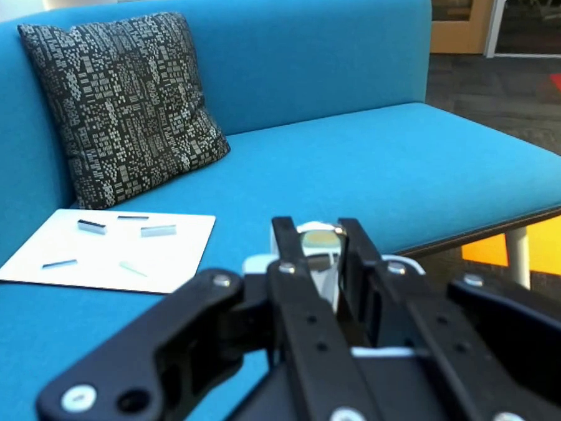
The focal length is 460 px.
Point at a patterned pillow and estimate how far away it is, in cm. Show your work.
Pixel: (117, 70)
Edge pixels: (101, 23), (158, 185)
Apparent span = √((158 − 101)² + (185 − 23)²) = 172 px
Physical span ≈ 31.3 cm
Distance = focal length × physical span ÷ apparent span = 460 × 31.3 ÷ 172 = 83.7 cm
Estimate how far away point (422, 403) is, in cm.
8.3
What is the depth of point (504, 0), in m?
3.367
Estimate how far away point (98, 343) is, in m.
0.555
